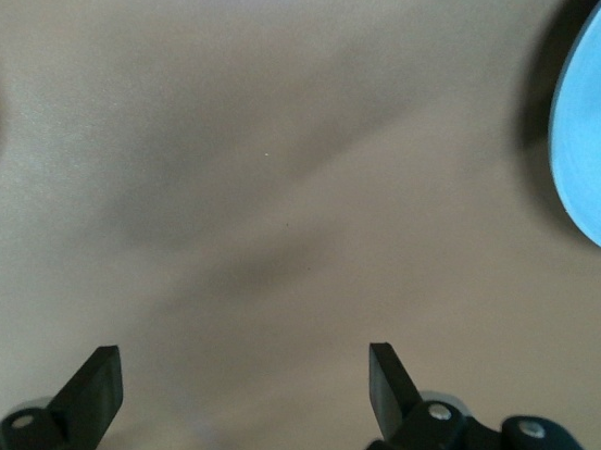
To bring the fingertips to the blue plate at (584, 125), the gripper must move 0.171 m right, 0.090 m up and 0.060 m forward.
